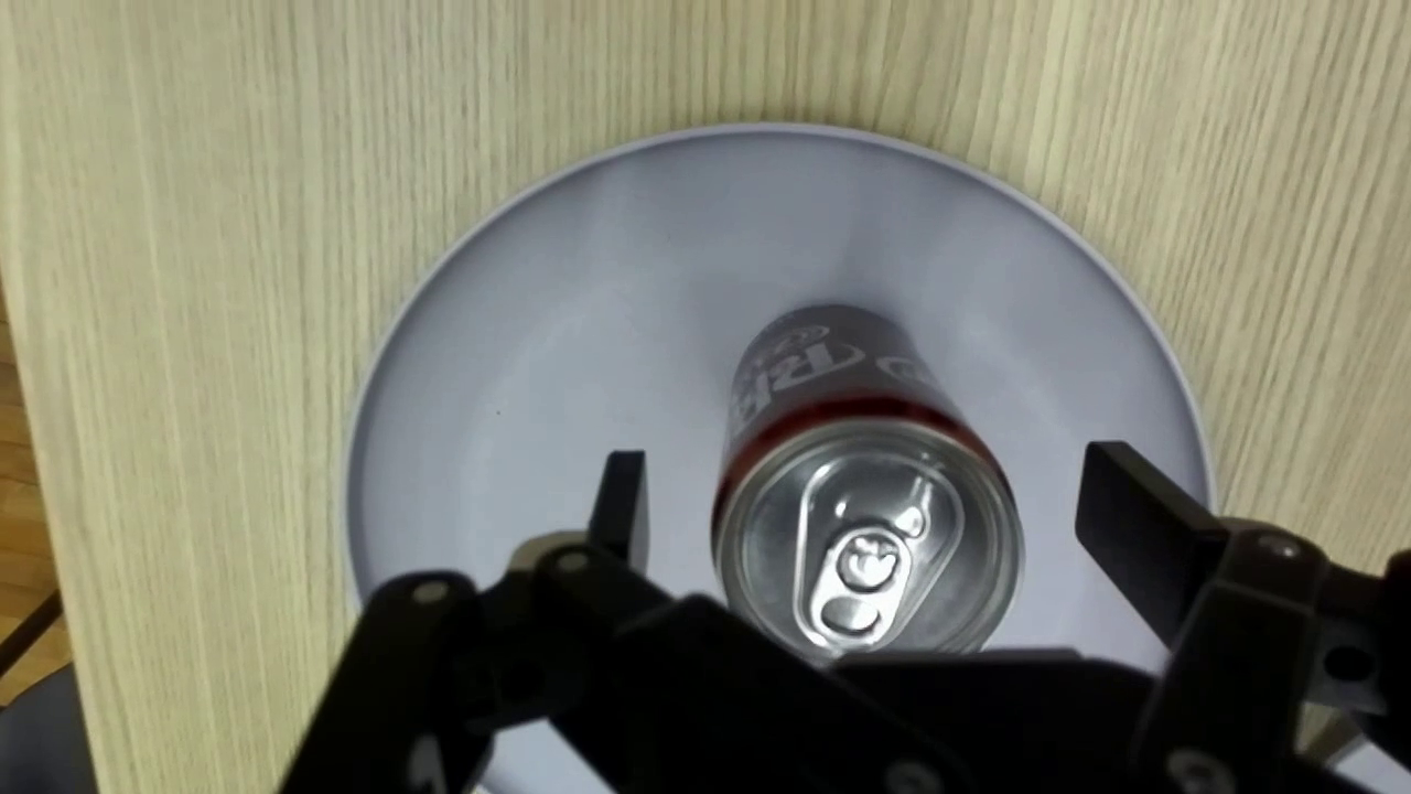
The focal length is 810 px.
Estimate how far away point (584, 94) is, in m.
0.225
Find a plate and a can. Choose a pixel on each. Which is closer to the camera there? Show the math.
Plate: at (580, 321), depth ≈ 24.2 cm
Can: at (864, 516), depth ≈ 14.2 cm
Compare the depths: 14.2 < 24.2
Closer: can
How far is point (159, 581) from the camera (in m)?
0.288
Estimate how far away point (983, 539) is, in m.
0.143
